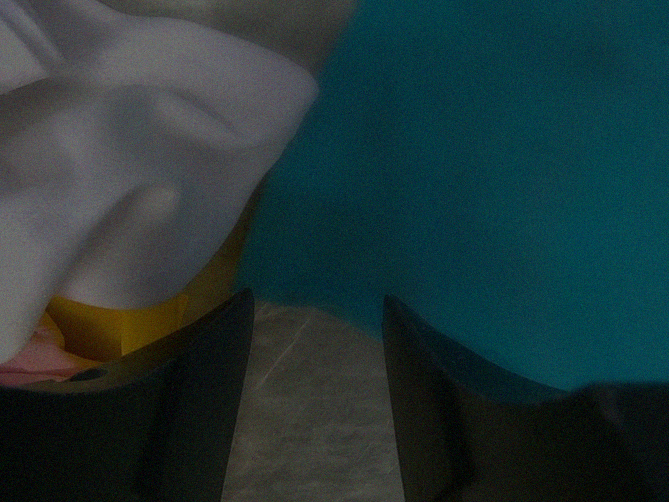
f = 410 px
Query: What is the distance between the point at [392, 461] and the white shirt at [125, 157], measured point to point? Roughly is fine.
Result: From the point at [392, 461] to the white shirt at [125, 157] it is 9 inches.
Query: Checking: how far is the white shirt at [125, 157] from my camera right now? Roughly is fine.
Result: From where the picture was taken, the white shirt at [125, 157] is about 3 inches away.
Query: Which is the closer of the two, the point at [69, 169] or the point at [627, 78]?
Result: Comparing how far the point at [69, 169] and the point at [627, 78] are from the camera, the nearer is the point at [69, 169].
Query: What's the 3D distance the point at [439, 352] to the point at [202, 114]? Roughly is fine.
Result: As the crow flies, the point at [439, 352] to the point at [202, 114] is 3 inches.
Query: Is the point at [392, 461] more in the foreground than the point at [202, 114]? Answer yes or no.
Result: no
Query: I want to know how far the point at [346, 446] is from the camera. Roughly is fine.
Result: The depth of the point at [346, 446] is 9 inches.
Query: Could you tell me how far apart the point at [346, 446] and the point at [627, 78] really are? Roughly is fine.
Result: The Euclidean distance from the point at [346, 446] to the point at [627, 78] measures 8 inches.
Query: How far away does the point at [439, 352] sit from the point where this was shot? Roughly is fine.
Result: The camera's distance to the point at [439, 352] comes out to 4 inches.
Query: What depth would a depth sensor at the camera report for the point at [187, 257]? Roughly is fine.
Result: In camera coordinates, the point at [187, 257] has a depth of 4 inches.
